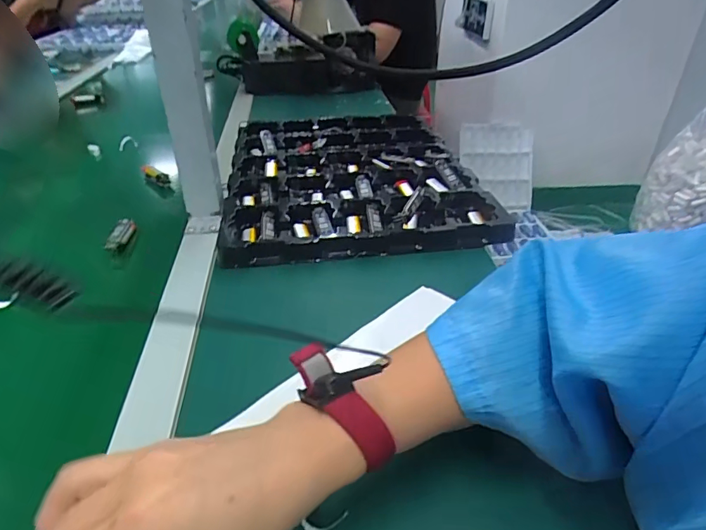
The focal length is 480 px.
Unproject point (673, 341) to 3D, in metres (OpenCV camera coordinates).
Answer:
(0.149, 0.036, 0.221)

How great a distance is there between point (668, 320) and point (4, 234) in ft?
3.818

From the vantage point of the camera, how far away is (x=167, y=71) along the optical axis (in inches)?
19.30

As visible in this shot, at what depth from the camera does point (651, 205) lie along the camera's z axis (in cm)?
176.9

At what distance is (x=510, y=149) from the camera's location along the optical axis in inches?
79.36

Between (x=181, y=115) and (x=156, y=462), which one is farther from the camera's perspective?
(x=181, y=115)

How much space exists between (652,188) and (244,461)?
6.521ft

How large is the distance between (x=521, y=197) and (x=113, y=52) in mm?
1686

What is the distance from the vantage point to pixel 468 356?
0.275 m

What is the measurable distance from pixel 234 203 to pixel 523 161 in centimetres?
174.4

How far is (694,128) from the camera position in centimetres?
168.9

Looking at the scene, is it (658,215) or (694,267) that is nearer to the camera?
(694,267)

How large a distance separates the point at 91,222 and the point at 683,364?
1189 millimetres

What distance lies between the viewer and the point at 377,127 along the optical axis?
858mm

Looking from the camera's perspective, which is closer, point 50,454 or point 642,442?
point 642,442

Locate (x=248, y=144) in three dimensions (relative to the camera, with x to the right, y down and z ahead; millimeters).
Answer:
(-168, -192, 759)

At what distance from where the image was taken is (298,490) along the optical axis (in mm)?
227

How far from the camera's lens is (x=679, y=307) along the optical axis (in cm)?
22.3

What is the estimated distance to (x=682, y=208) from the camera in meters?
1.661

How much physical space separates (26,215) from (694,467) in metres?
1.187

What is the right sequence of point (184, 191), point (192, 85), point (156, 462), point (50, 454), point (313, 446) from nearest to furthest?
point (156, 462), point (313, 446), point (192, 85), point (184, 191), point (50, 454)

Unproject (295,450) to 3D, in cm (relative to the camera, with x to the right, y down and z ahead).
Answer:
(-2.9, 9.2, 23.7)

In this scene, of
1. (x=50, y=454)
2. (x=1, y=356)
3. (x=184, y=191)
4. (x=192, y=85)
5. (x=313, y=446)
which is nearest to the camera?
(x=313, y=446)
